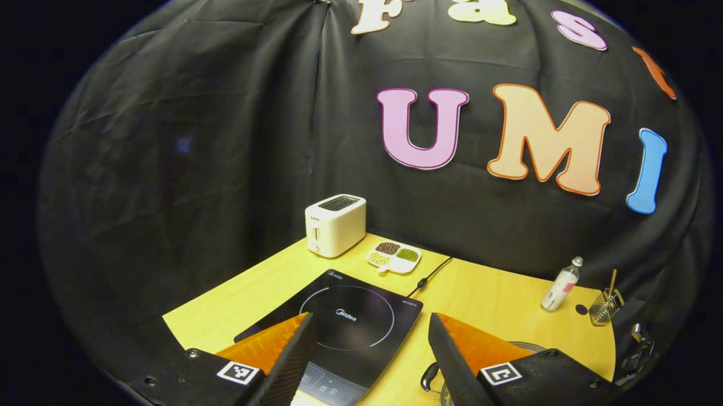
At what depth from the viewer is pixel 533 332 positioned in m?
0.341

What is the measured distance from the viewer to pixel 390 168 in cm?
73.1

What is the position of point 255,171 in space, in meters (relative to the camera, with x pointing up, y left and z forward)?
(0.131, 0.373, 0.740)

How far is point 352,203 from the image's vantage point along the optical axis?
744 mm

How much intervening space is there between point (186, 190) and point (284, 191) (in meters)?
0.388

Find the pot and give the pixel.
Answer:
(448, 404)

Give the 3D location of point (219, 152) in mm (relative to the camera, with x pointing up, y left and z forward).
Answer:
(191, 452, 613)

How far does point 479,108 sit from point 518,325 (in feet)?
2.109

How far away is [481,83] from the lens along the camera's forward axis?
477 millimetres

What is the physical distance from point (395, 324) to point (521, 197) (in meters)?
0.494

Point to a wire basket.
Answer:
(606, 306)

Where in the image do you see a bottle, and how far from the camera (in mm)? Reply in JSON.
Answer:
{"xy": [562, 284], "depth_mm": 372}

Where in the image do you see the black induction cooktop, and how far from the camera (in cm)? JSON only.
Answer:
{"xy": [345, 321], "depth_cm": 38.9}

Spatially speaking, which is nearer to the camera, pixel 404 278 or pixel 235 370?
pixel 235 370

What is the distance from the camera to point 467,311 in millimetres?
456

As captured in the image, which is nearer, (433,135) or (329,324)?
(329,324)

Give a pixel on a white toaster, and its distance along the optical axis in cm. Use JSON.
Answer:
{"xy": [335, 223], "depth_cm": 64.1}

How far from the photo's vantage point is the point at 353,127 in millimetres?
763

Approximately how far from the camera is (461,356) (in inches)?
3.14

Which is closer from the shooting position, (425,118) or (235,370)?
(235,370)

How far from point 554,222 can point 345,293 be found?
0.612 meters

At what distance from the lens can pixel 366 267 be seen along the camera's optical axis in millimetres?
644
